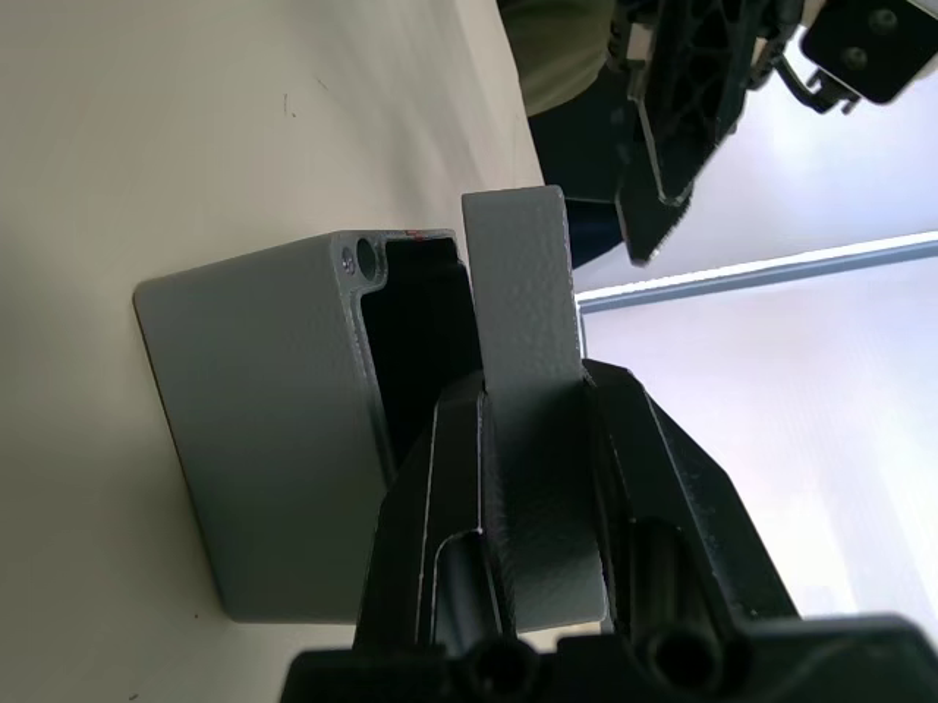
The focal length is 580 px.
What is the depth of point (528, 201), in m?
0.091
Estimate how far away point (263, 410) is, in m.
0.102
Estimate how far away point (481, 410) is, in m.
0.086
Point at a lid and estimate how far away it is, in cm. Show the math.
Location: (529, 440)
Endpoints: (508, 190), (551, 626)
Size in the image = sqrt((551 - 508)^2 + (626 - 190)^2) = 438 px
Actual size ≈ 7.1 cm
Depth = focal length * actual size / size in the image = 580 * 7.1 / 438 = 9.4 cm
